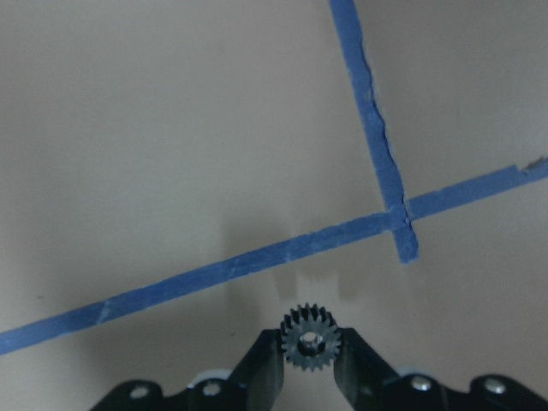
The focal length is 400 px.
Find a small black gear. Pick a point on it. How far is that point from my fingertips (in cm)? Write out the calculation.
Where the fingertips would meet: at (307, 349), depth ≈ 16.0 cm
Small black gear: at (311, 336), depth ≈ 14.4 cm
Ahead = object depth − fingertip depth = 14.4 − 16.0 = -1.6 cm
Right of the fingertips ≈ 0.0 cm
Down from the fingertips ≈ -1.1 cm
Distance = √(ahead² + right² + down²) = √((-1.6)² + 0.0² + (-1.1)²) = 1.9 cm
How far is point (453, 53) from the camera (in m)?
0.166
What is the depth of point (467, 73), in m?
0.168
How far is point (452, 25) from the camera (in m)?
0.164
